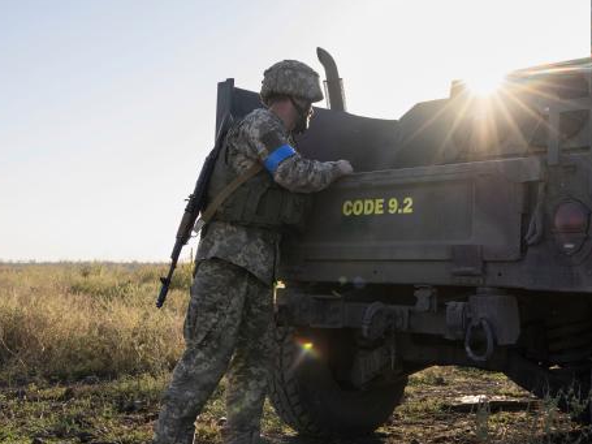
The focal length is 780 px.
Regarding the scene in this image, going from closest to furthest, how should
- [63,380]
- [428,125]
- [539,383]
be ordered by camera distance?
[539,383]
[428,125]
[63,380]

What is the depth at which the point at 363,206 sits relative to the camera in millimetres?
3989

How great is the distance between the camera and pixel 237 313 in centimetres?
413

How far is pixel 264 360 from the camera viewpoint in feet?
14.4

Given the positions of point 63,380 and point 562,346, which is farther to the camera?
point 63,380

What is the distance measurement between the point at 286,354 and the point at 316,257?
2.34 feet

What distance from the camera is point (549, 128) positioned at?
131 inches

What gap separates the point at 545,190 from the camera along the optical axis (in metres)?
3.32

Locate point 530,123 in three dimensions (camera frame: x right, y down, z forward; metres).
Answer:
(1.16, -0.49, 3.76)

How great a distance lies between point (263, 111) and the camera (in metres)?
4.04

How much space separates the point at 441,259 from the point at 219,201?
1.21m

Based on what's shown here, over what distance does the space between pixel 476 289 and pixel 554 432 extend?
76.1 inches

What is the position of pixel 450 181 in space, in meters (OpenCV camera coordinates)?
(0.72, -0.19, 3.59)

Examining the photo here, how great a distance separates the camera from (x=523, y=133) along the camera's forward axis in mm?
3809

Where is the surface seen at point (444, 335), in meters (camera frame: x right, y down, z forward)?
(0.68, 0.51, 3.52)

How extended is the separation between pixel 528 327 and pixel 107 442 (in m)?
2.61

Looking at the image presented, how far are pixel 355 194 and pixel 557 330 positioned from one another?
1256mm

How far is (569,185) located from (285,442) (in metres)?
2.52

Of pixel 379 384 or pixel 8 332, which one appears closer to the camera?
pixel 379 384

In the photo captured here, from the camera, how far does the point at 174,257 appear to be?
4387 millimetres

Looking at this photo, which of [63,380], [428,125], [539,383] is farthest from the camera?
[63,380]

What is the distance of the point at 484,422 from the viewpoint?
3.10 metres
